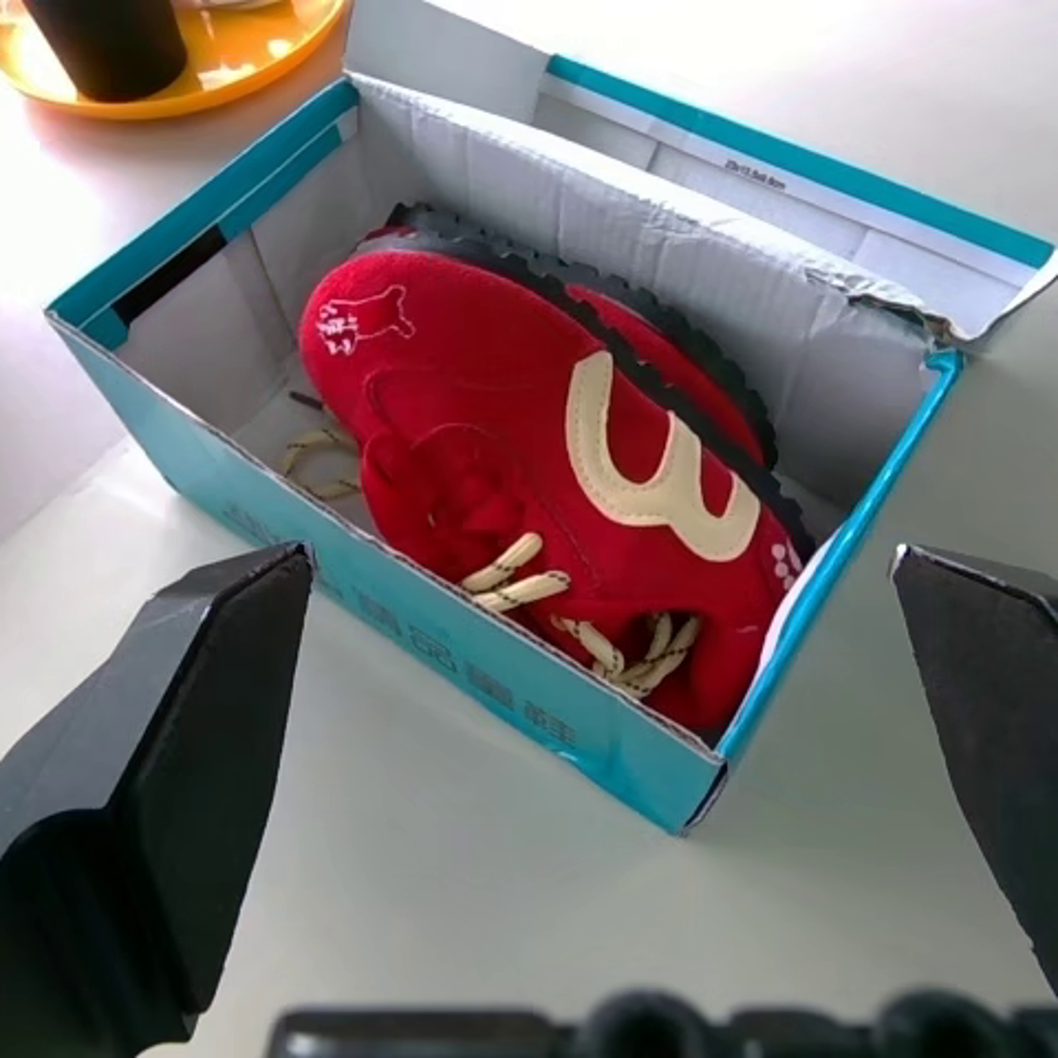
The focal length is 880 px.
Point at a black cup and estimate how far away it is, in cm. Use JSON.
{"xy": [120, 49], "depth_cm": 38.8}
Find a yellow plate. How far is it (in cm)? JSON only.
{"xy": [241, 49], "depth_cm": 41.6}
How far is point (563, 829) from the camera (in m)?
0.244
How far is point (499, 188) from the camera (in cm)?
26.6
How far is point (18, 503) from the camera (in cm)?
31.7
